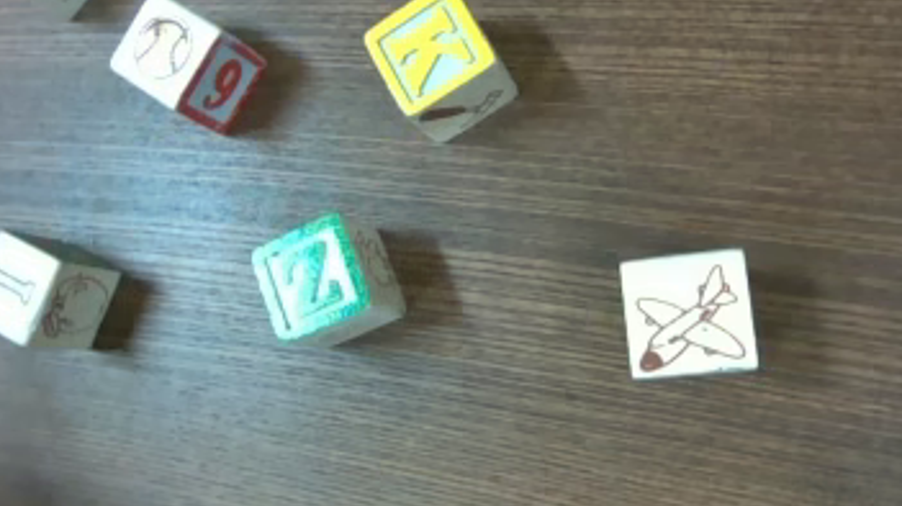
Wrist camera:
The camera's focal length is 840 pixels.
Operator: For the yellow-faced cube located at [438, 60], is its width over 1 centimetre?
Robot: Yes
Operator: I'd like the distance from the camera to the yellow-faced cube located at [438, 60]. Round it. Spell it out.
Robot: Twenty-three centimetres
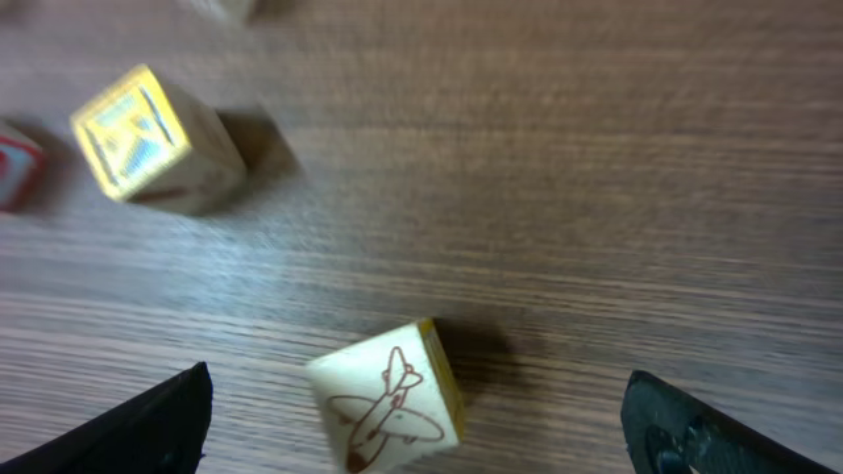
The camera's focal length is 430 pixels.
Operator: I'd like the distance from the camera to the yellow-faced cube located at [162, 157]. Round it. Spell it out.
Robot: Twelve centimetres
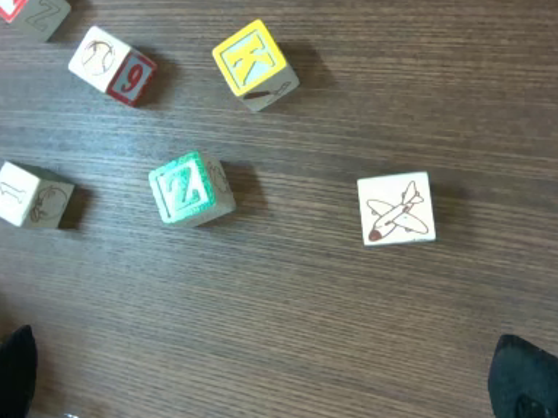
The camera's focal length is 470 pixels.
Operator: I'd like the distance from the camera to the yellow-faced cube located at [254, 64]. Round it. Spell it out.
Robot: Twenty-three centimetres
